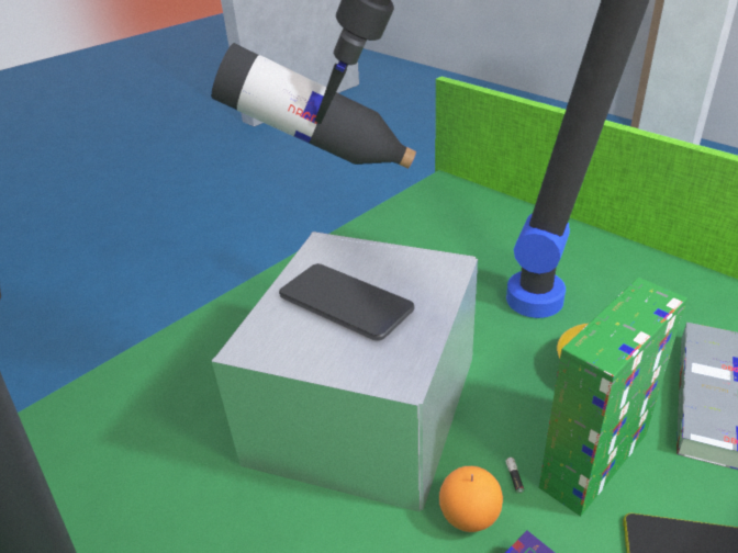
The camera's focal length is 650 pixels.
the box at pixel (607, 392) z-depth - 60 cm
lens-to-phone at pixel (347, 301) distance - 76 cm
distance camera to the bottle at pixel (300, 109) - 95 cm
closer to camera (the spot at pixel (142, 501) vs the spot at pixel (604, 134)) - the spot at pixel (142, 501)
depth offset the spot at pixel (358, 6) relative to the spot at pixel (418, 317) - 11 cm
the spot at pixel (232, 105) camera range - 97 cm
the spot at pixel (548, 270) camera depth - 94 cm
